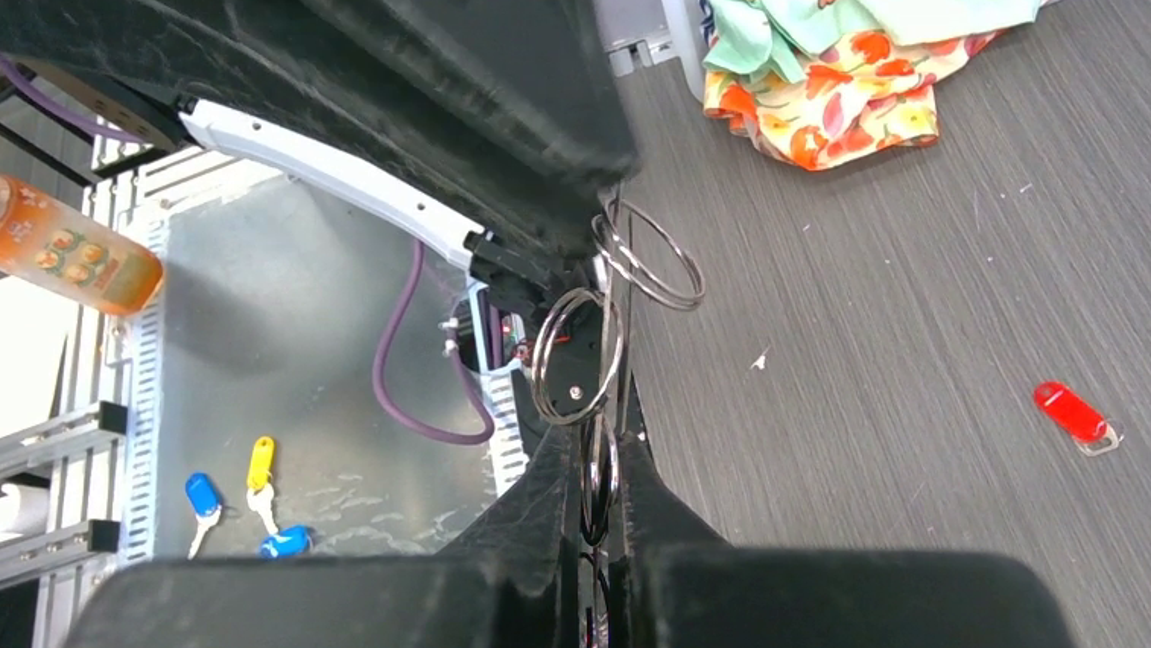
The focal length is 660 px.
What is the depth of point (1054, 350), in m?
0.464
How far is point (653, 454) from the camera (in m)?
0.510
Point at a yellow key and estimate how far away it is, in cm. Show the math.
Position in the image: (263, 449)
Endpoints: (256, 490), (265, 437)
Span in the image = √((265 − 256)² + (490 − 437)²) = 54 px
Physical span ≈ 4.7 cm
Distance = focal length × physical span / span in the image = 660 × 4.7 / 54 = 57.4 cm
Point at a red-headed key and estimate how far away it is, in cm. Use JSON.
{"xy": [1074, 416], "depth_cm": 44.3}
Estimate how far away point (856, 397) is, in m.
0.486
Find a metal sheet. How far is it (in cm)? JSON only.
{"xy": [286, 263], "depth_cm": 66.3}
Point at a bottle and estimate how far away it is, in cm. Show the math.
Position in the image: (40, 241)
Endpoints: (45, 287), (77, 210)
Span in the image = √((77 − 45)² + (287 − 210)²) = 83 px
Physical span ≈ 7.7 cm
Distance = focal length × physical span / span in the image = 660 × 7.7 / 83 = 61.2 cm
